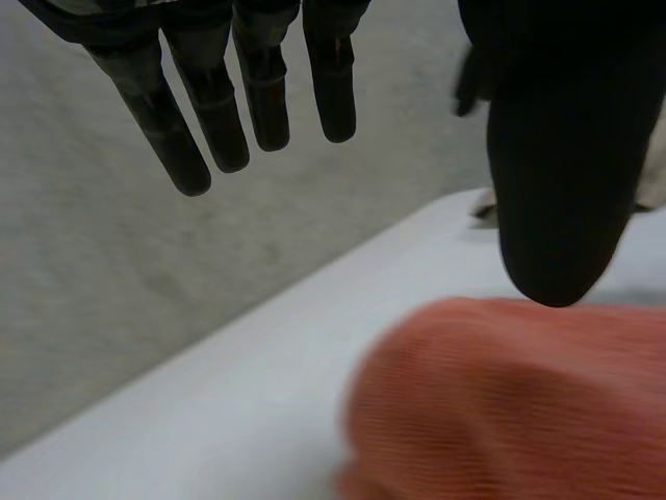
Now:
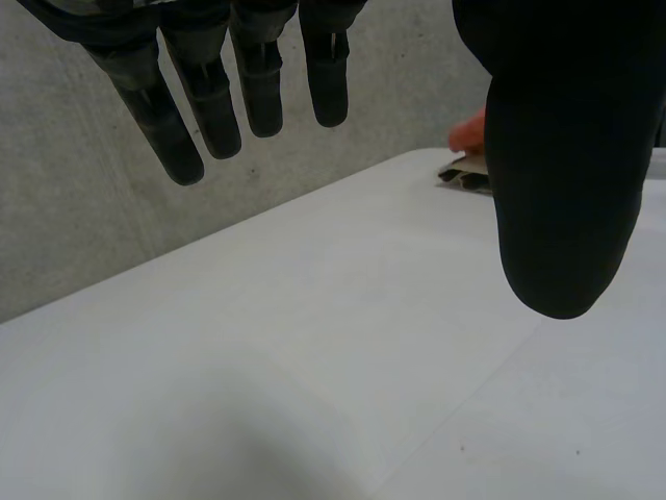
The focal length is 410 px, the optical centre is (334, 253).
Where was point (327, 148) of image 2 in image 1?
[347, 211]
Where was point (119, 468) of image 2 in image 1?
out of view
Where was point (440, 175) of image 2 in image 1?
[474, 214]
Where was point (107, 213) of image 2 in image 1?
[121, 313]
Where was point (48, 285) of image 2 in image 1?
[62, 403]
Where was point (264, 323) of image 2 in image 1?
[284, 421]
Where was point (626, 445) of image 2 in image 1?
out of view
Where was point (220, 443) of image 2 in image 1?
out of view
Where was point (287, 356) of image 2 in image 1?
[311, 467]
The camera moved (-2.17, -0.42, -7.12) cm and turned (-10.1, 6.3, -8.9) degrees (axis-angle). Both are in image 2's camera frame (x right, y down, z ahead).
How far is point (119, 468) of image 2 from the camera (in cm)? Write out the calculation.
In image 1: out of view, so can't triangulate
Estimated depth ≈ 27.2 cm
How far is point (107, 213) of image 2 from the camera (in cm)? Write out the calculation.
In image 1: (121, 313)
Lens distortion: small
Corrected for the turn = (121, 313) rotated by (10.1, -6.3, 8.9) degrees = (59, 203)
Shift in x = 59 - 107 = -48 px
Pixels from centre = 59 - 334 = -275 px
Depth = (focal length × move right - pixels from centre × move ahead) / shift = (410 × (-2.17) - (-275) × (-7.12)) / (-48) = (-889.7 - 1958) / (-48) = -2847.7 / (-48) = 59.3 cm
